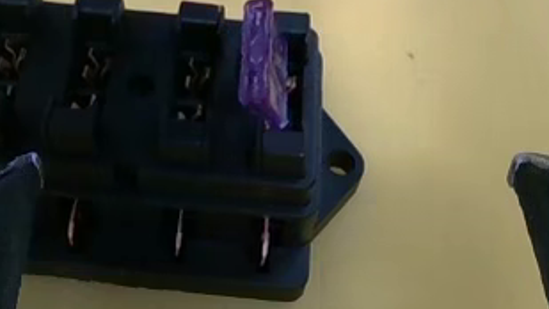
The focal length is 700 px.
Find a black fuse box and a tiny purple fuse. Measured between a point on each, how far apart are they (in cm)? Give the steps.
Black fuse box: at (173, 190), depth ≈ 11.6 cm
Tiny purple fuse: at (263, 82), depth ≈ 11.3 cm
Gap across the image ≈ 2.3 cm
Depth gap = 11.6 − 11.3 = 0.3 cm
Total distance = √(gap across the image² + depth gap²) = √(2.3² + 0.3²) = 2.3 cm
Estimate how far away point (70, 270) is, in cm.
12.6
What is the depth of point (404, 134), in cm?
14.9
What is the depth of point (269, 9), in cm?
11.9
